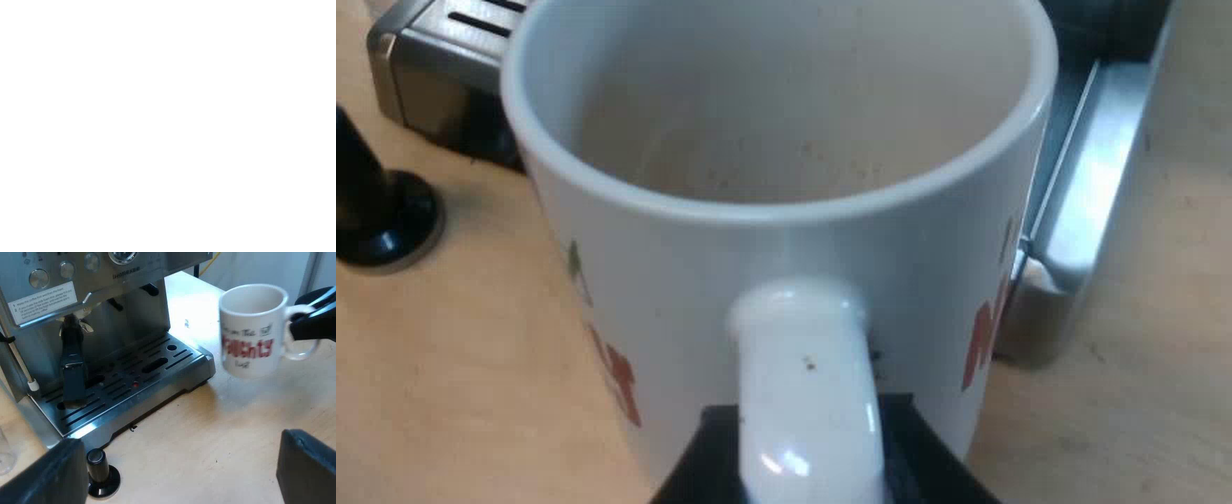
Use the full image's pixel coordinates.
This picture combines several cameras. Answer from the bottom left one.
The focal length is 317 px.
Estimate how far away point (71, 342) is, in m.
0.363
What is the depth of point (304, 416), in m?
0.545
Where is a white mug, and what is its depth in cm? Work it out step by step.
Position in the image: (252, 330)
Edge pixels: (266, 284), (271, 372)
Size in the image = √((271 - 266)² + (372 - 284)²) = 88 px
Physical size ≈ 11.1 cm
Depth = focal length × physical size / size in the image = 317 × 11.1 / 88 = 40.0 cm
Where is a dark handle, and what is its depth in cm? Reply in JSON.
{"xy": [71, 372], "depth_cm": 32.9}
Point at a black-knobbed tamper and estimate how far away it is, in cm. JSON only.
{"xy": [100, 472], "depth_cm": 41.0}
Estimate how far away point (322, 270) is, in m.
1.216
